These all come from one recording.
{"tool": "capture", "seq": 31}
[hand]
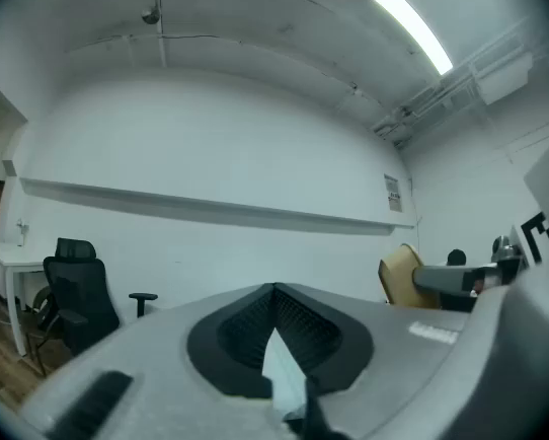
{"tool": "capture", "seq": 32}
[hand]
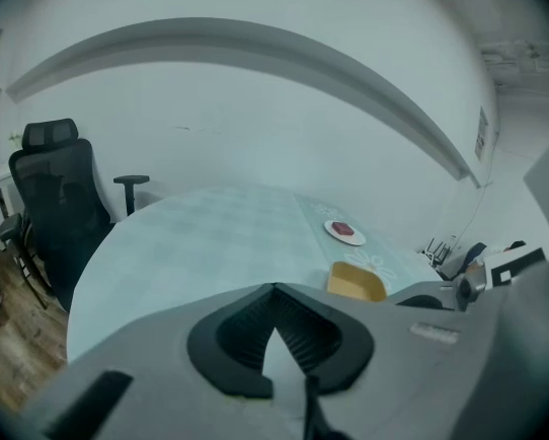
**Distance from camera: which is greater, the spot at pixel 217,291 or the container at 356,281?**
The container at 356,281 is more distant.

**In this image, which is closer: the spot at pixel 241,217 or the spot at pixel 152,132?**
I'd say the spot at pixel 241,217.

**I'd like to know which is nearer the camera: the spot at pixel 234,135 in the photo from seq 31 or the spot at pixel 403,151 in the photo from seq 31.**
The spot at pixel 234,135 in the photo from seq 31, by the look of it.

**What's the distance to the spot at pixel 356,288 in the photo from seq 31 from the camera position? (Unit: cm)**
That's 172 cm.

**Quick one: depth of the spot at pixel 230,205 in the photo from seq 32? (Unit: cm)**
Roughly 51 cm from the viewpoint.

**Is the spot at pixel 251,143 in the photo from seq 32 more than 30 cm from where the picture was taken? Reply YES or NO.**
YES

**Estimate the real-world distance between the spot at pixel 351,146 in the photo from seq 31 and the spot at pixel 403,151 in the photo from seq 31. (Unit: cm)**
That's roughly 174 cm.

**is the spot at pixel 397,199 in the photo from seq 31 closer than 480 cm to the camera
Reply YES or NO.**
YES

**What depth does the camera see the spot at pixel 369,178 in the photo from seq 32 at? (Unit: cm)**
93 cm, roughly.

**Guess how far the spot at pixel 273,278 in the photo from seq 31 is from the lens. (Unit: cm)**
137 cm or so.

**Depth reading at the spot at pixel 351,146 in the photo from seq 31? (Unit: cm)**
About 187 cm.

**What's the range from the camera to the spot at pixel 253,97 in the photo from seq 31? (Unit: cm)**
The spot at pixel 253,97 in the photo from seq 31 sits about 141 cm away.

